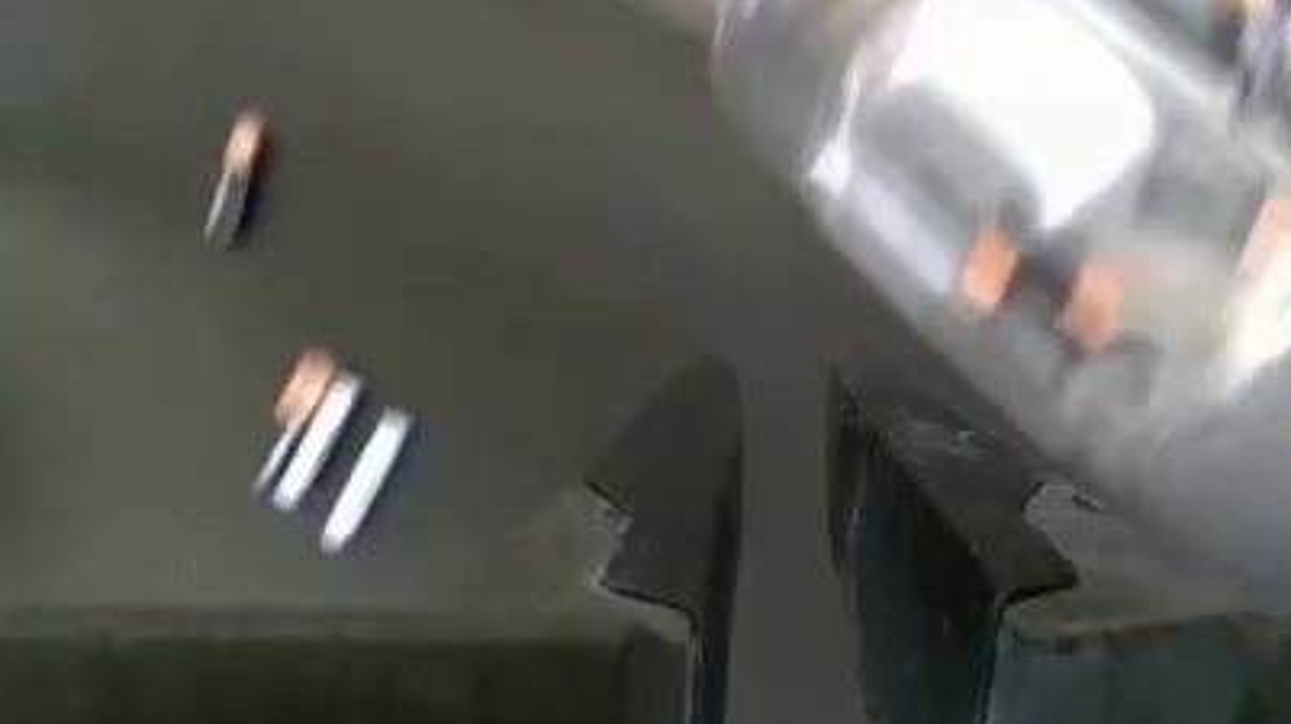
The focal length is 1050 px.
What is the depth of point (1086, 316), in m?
0.305
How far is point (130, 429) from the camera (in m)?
0.397
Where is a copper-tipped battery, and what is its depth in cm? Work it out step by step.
Location: (249, 133)
Opposite edges: (220, 246), (252, 114)
Size in the image = √((252 - 220)² + (246 - 114)²) = 136 px
Physical size ≈ 5.0 cm
Distance from the camera = focal length · physical size / size in the image = 1050 · 5.0 / 136 = 38.6 cm
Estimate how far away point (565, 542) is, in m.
0.067
